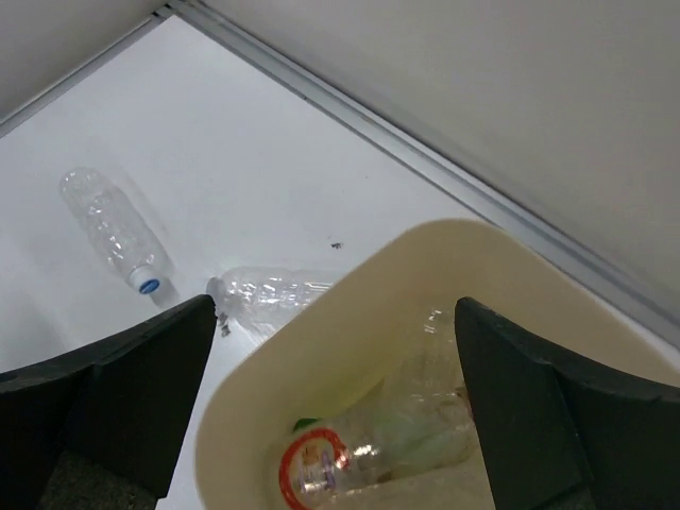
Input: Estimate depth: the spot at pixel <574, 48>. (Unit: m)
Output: 0.331 m
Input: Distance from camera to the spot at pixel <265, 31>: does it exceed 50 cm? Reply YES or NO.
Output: YES
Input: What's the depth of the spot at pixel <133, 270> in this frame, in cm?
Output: 50.1 cm
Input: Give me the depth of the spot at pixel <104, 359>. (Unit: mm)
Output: 87 mm
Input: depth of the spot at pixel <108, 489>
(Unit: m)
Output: 0.085 m
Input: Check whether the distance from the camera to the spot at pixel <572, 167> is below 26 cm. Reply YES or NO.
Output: NO
